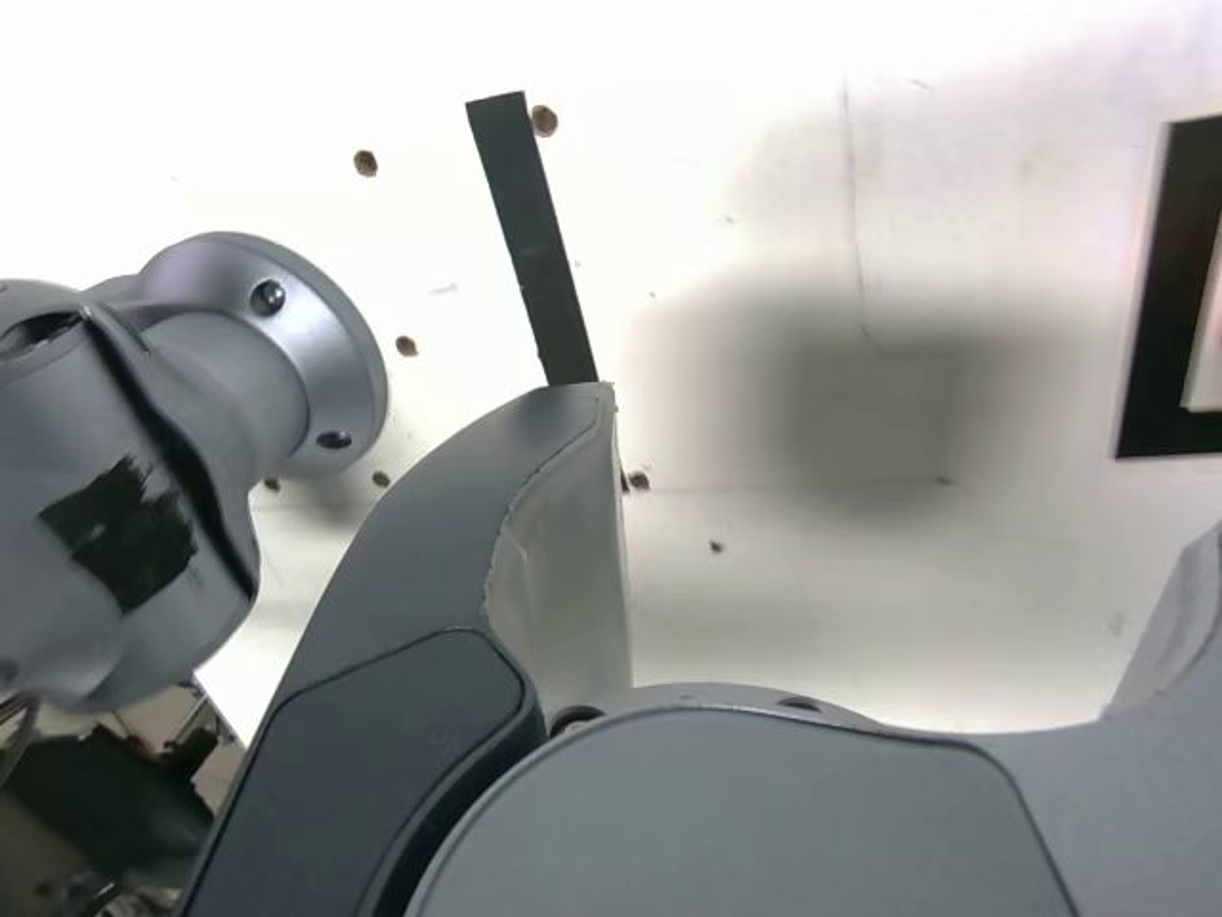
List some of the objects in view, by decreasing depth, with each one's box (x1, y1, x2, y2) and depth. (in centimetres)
- black tape strip: [1117, 117, 1222, 458], 23.8 cm
- black tape strip: [468, 92, 598, 386], 23.2 cm
- black tape strip: [40, 457, 199, 613], 21.1 cm

